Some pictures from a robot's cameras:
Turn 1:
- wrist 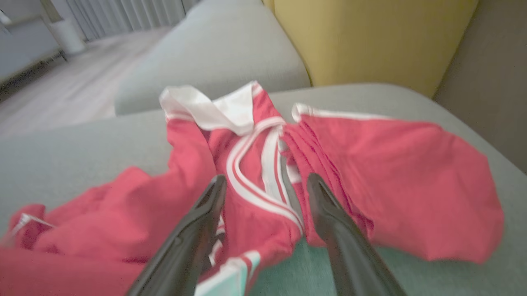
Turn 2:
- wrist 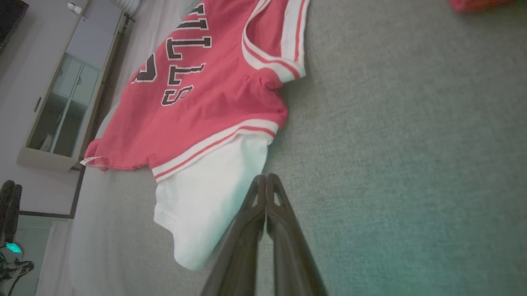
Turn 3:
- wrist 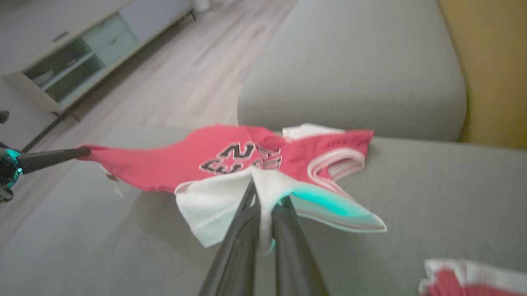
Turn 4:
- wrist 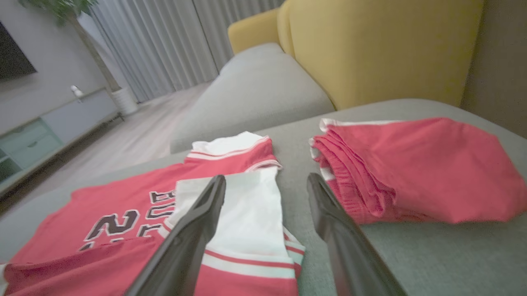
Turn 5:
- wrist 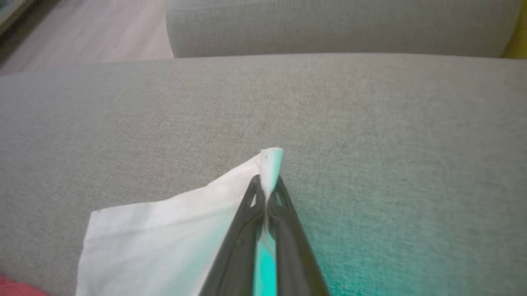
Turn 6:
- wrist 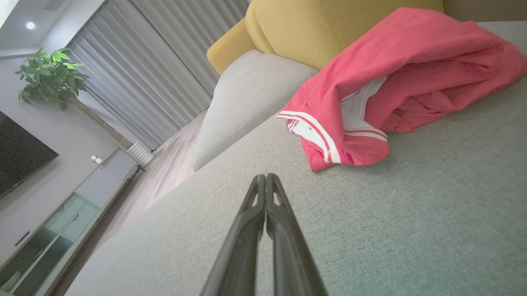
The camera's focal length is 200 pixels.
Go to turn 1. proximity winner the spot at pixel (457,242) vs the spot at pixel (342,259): the spot at pixel (342,259)
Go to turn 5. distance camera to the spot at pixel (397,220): 3.9 inches
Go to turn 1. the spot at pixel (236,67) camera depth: 21.3 inches
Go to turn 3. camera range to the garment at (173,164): 13.8 inches
